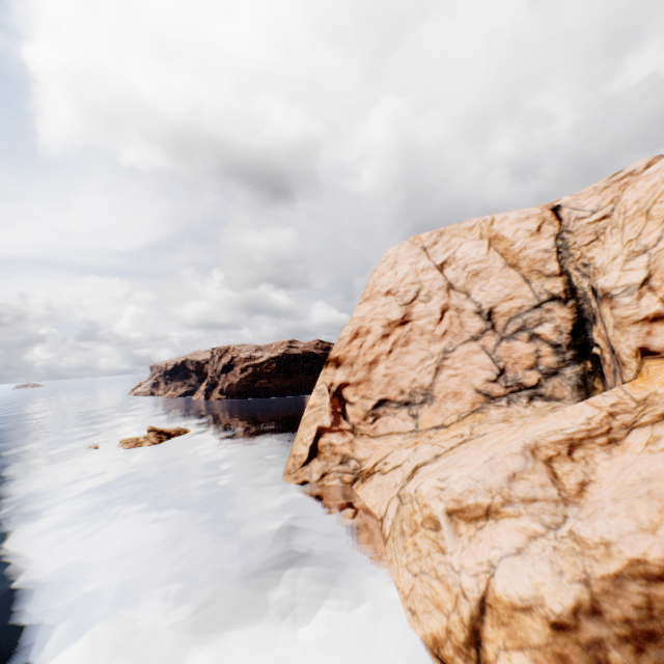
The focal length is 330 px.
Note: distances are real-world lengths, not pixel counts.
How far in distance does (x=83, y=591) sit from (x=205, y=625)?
26.2ft

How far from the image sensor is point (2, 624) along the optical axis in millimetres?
15656

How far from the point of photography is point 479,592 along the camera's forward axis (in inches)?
478

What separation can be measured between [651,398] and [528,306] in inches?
751

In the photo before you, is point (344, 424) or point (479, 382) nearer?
point (479, 382)

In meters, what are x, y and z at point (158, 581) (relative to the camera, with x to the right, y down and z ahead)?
(-9.41, 13.50, 17.97)

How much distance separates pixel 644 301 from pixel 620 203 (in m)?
9.35

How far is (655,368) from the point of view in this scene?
17.1 meters

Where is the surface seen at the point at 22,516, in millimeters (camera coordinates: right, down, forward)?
(-25346, 15072, 27172)

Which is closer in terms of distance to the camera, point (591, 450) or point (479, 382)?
point (591, 450)

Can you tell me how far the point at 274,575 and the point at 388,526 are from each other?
7.16 m

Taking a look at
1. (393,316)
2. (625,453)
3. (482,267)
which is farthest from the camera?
(393,316)

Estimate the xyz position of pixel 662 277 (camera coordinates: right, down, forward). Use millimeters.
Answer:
(18958, -3125, 19047)

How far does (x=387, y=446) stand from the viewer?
33312 millimetres

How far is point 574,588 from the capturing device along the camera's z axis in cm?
1045

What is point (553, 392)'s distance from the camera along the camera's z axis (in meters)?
29.2

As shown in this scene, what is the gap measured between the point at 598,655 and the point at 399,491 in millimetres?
13028

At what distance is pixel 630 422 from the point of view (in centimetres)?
1539

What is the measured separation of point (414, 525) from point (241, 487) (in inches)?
732

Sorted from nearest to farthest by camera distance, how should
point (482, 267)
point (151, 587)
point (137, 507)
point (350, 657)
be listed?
point (350, 657)
point (151, 587)
point (137, 507)
point (482, 267)

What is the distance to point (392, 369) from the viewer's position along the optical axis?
3888 cm

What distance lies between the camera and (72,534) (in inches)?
928
